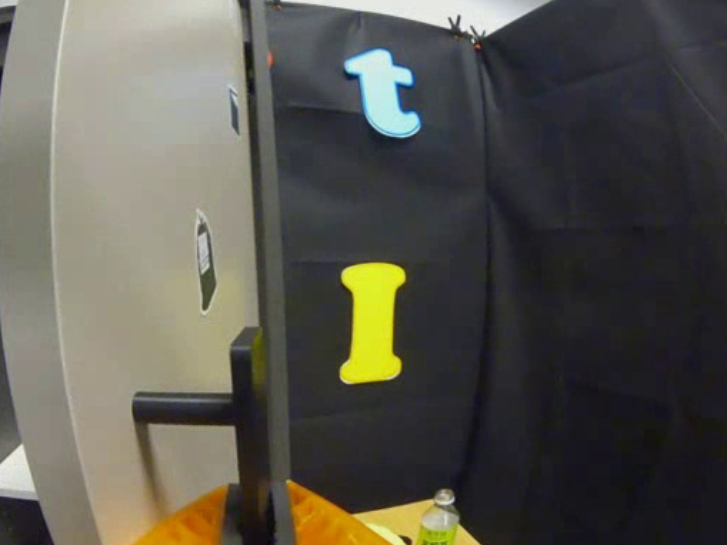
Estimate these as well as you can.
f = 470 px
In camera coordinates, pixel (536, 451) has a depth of 1.052 m.
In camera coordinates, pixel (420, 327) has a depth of 1.110 m.
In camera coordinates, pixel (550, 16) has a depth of 0.885 m.
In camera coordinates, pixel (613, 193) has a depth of 0.865 m.
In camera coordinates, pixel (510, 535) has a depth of 1.058 m.
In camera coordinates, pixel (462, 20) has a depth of 1.187 m.
